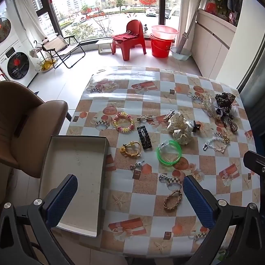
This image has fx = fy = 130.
Q1. Please report the distance between the lens and the black hair clip located at 144,138.
A. 39.2 cm
B. 25.0 cm
A1. A

Q2. In this image, which is closer: the checked table located at 148,85 or the cream dotted scrunchie located at 180,128?
A. the cream dotted scrunchie
B. the checked table
A2. A

Q3. Of the two, the red chair located at 130,41 and the surface at 144,126, which is closest to the camera?
A. the surface at 144,126
B. the red chair located at 130,41
A3. A

Q4. I need to know: is the surface at 232,146 over 85 cm from the camera?
A. Yes
B. No
A4. B

Q5. how much farther is the surface at 40,122 compared to the surface at 95,226
A. 33.4 cm
B. 62.3 cm
C. 17.9 cm
A5. A

Q6. Quick one: depth of the surface at 105,97?
A. 96.1 cm
B. 34.8 cm
C. 48.8 cm
D. 68.5 cm
A6. C

Q7. the surface at 107,86 or the surface at 50,208 nearer to camera
A. the surface at 50,208
B. the surface at 107,86
A7. A

